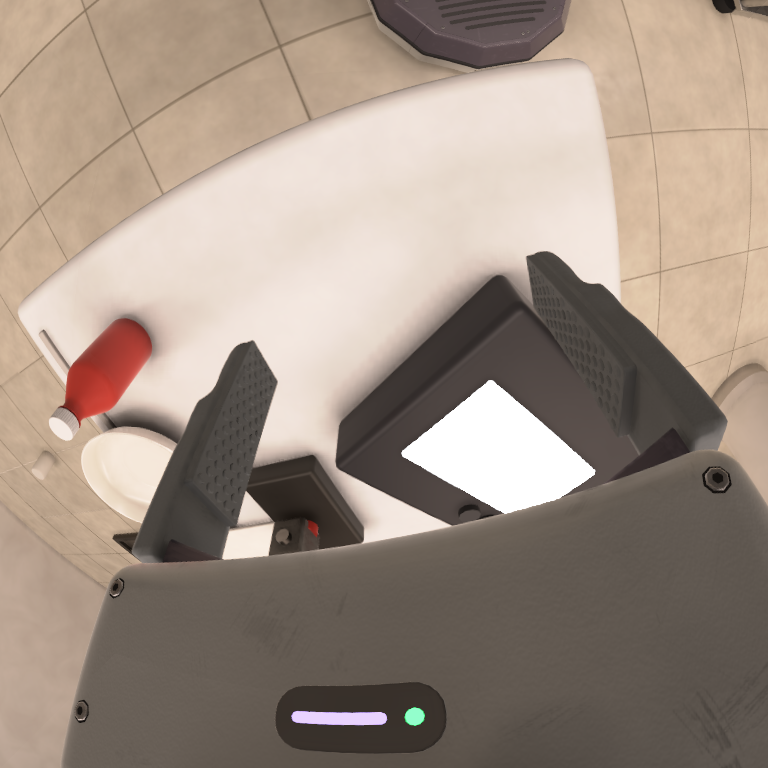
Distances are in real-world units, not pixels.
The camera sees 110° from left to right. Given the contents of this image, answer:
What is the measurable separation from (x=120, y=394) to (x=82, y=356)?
6.6 cm

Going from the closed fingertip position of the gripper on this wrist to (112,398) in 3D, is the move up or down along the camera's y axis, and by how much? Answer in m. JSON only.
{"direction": "down", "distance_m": 0.039}

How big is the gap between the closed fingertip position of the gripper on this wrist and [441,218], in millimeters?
293

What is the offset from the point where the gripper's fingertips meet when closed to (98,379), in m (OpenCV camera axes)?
(-0.319, 0.018, 0.219)

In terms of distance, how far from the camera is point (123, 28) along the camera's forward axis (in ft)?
2.33

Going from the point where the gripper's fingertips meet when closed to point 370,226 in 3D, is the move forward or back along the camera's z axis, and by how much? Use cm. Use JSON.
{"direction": "forward", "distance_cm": 25.0}

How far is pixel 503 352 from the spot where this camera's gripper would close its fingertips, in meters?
0.27

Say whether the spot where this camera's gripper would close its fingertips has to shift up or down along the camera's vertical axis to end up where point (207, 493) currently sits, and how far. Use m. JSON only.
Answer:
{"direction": "down", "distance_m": 0.052}

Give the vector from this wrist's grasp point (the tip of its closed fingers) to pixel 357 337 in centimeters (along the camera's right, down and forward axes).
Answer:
(-3.5, -3.3, 33.1)

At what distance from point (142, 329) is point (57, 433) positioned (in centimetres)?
17.9

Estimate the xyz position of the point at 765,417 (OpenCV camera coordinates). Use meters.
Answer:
(1.903, 0.167, 1.337)

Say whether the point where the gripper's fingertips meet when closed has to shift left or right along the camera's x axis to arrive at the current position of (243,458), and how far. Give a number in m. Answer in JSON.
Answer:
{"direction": "left", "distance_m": 0.048}

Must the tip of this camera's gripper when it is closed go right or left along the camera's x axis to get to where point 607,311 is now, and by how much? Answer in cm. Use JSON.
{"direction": "right", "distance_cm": 5.4}

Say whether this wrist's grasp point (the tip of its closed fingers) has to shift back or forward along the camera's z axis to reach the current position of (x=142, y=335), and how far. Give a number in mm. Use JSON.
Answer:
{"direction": "forward", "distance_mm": 302}

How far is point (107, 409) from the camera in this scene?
0.39 metres

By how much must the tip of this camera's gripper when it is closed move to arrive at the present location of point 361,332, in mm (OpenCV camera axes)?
(-30, -39, 327)

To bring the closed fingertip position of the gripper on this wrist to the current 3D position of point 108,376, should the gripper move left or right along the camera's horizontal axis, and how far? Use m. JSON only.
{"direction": "left", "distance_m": 0.313}

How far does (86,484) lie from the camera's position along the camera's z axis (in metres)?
2.03

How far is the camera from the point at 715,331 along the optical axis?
1424 mm
